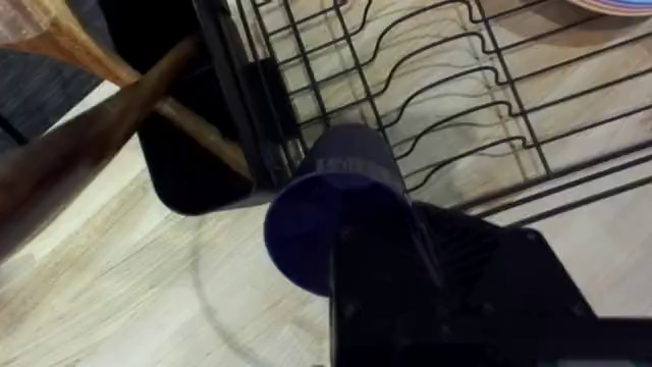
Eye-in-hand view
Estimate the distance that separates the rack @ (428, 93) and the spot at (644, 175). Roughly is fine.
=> approx. 0.19 meters
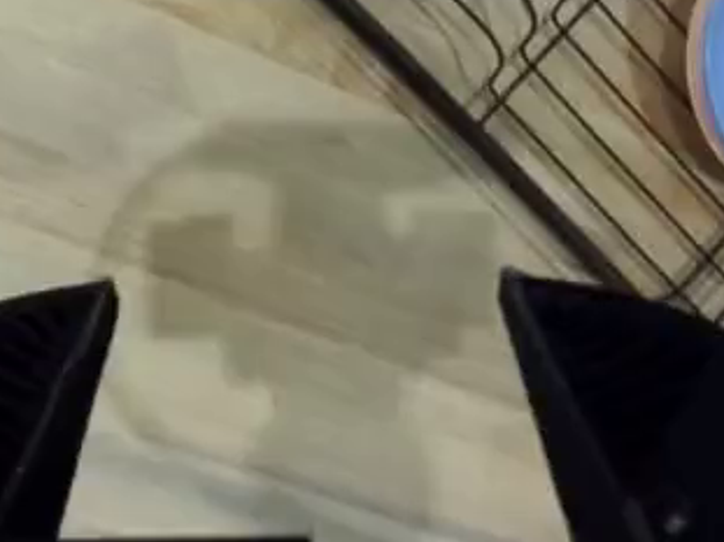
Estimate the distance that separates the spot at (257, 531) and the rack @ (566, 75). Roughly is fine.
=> approx. 0.32 meters
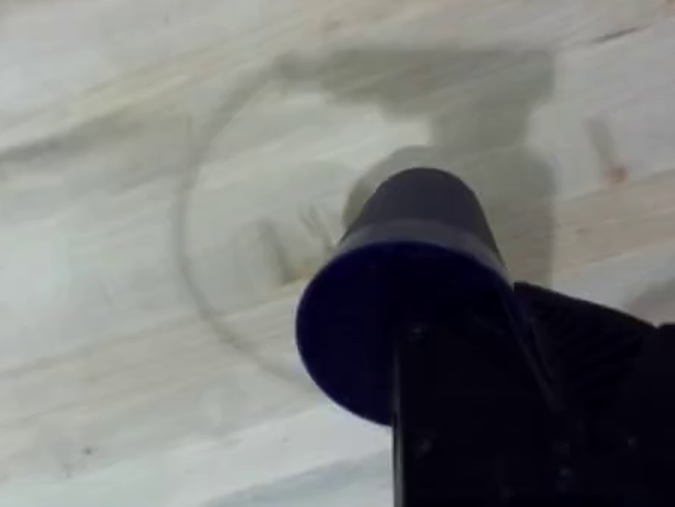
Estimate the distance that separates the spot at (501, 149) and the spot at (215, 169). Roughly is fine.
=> approx. 0.19 meters
